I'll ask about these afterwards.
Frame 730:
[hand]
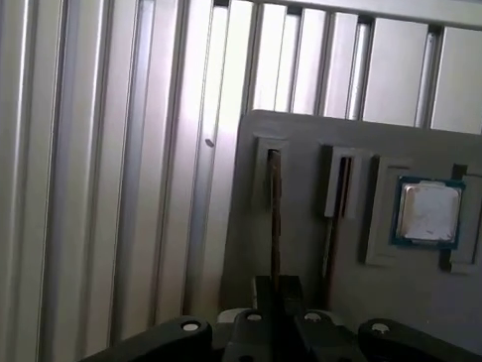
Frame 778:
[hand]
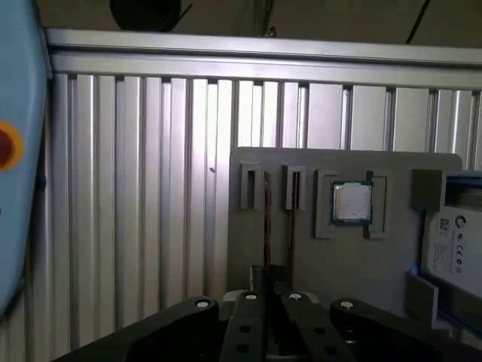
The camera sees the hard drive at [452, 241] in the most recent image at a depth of 22.6 centimeters.
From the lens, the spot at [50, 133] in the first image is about 21.0 centimeters away.
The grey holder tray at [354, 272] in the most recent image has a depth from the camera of 26.3 centimeters.
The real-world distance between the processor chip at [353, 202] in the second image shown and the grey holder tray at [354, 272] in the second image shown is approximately 6.5 centimeters.
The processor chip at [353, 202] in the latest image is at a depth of 24.8 centimeters.
